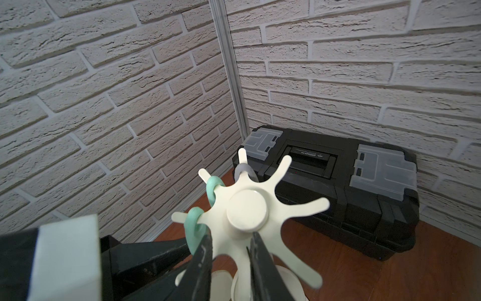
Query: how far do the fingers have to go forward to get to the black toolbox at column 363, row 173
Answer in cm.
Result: 23.4cm.
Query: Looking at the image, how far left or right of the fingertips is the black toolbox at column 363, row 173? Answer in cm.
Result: 27.4cm right.
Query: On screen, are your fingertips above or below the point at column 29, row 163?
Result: Below.
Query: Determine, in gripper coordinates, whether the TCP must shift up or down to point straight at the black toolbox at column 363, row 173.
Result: Down.
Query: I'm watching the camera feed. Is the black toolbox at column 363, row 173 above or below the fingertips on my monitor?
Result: Above.
